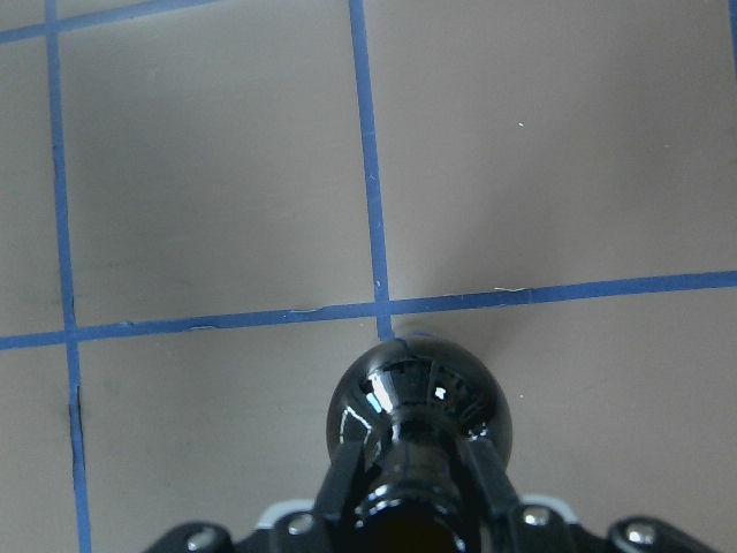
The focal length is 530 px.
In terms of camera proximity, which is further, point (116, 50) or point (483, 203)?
point (116, 50)

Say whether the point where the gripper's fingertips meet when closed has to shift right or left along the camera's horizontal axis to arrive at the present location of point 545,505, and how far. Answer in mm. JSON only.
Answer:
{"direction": "right", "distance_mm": 26}

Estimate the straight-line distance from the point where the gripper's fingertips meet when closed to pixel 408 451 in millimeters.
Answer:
20

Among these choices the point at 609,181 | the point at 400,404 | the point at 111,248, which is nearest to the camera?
the point at 400,404

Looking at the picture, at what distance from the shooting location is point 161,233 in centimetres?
39.4

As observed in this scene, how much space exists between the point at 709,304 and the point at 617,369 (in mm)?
69

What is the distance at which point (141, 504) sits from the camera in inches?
15.45

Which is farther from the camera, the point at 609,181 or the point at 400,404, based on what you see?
the point at 609,181

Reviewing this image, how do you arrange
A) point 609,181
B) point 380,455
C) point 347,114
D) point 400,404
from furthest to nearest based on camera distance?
point 347,114 > point 609,181 > point 400,404 > point 380,455

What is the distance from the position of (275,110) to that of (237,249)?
0.104m

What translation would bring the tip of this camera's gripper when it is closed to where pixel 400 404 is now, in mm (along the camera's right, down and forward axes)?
(-2, -13, 30)

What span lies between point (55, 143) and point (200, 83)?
0.415ft

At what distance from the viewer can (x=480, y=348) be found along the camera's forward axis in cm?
35.5

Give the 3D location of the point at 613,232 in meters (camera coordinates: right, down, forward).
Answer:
(0.154, -0.027, 0.344)

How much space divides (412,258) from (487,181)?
7.2 cm

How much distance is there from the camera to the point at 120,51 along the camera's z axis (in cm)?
40.3

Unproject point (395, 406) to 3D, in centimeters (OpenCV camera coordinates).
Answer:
(0.7, 4.7, 19.0)

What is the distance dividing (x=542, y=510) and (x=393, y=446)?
4.8 cm

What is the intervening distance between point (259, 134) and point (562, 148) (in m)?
0.210

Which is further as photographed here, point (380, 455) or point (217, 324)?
point (217, 324)

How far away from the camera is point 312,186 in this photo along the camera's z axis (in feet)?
1.235

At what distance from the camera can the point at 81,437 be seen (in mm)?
401

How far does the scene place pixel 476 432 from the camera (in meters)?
0.199

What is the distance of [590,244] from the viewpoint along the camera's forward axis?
34.6cm

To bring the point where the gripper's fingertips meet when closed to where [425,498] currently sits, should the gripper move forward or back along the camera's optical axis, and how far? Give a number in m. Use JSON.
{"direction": "back", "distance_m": 0.041}

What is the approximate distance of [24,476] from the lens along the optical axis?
1.340ft

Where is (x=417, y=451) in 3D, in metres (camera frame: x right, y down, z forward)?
(0.011, 0.048, 0.144)
